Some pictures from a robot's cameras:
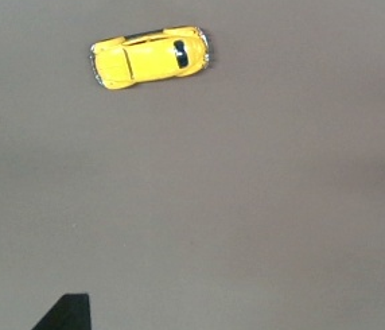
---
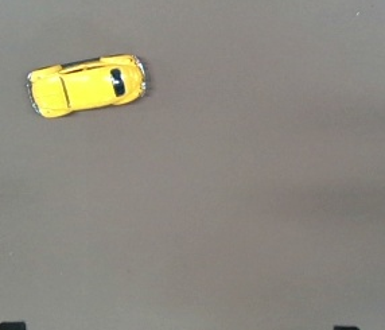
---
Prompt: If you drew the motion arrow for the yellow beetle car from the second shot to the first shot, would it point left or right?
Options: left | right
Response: right

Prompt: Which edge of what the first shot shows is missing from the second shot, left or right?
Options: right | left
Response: left

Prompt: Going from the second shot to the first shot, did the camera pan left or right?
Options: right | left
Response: left

